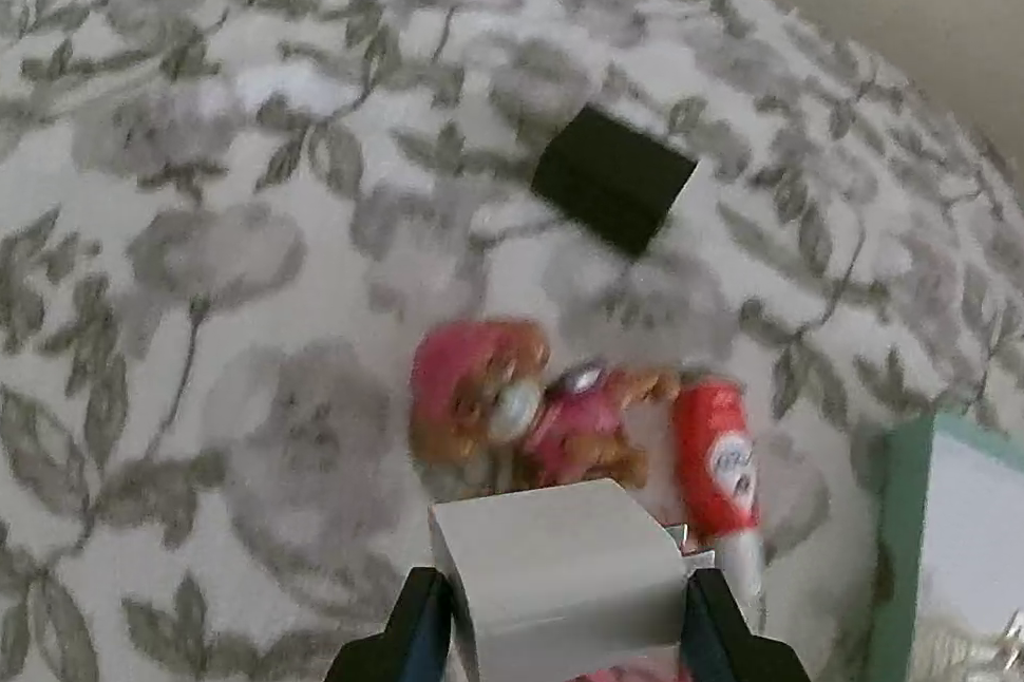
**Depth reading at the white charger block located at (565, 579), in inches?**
4.3 inches

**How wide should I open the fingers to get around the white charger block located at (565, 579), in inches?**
1.6 inches

